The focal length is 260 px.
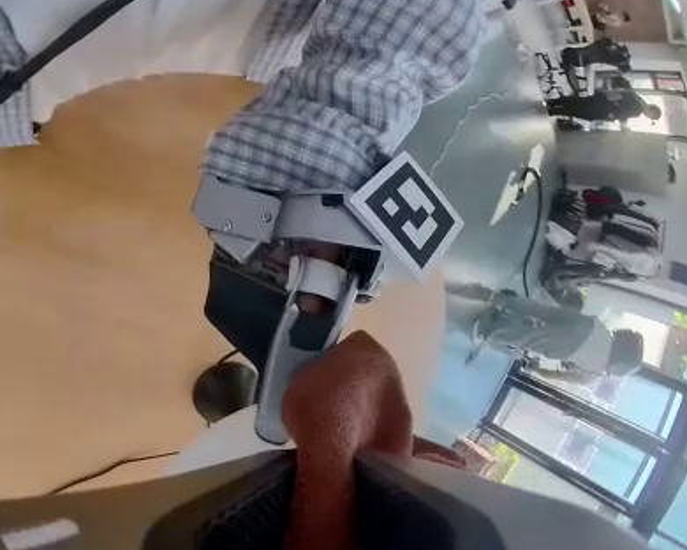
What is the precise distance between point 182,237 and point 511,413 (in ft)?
12.80

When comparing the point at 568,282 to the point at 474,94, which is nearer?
the point at 474,94

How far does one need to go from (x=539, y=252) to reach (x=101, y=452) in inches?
158.07

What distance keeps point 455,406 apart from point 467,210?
6.313 feet

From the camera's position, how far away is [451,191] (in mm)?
1774

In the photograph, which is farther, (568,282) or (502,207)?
(568,282)

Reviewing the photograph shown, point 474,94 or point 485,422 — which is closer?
point 474,94

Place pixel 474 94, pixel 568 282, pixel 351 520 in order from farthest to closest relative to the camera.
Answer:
pixel 568 282, pixel 474 94, pixel 351 520

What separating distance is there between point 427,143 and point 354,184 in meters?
1.67

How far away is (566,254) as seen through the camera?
3.01m

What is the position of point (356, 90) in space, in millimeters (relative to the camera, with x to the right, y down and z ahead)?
(8, -110, 148)

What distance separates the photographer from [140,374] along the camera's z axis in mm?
255

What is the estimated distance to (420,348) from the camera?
585mm

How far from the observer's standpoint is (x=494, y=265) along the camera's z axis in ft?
7.63

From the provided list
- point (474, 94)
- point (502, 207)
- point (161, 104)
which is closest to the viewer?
point (161, 104)

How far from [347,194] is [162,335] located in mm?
271

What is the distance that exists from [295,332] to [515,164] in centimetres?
289.1

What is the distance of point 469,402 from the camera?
104.01 inches

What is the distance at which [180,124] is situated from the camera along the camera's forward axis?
0.828 ft

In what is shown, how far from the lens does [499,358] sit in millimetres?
2851

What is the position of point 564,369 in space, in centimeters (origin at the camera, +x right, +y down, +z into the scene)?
(173.2, 66.0, 165.3)

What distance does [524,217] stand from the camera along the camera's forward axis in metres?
2.56

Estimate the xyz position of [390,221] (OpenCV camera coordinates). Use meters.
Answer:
(0.026, -0.030, 0.150)
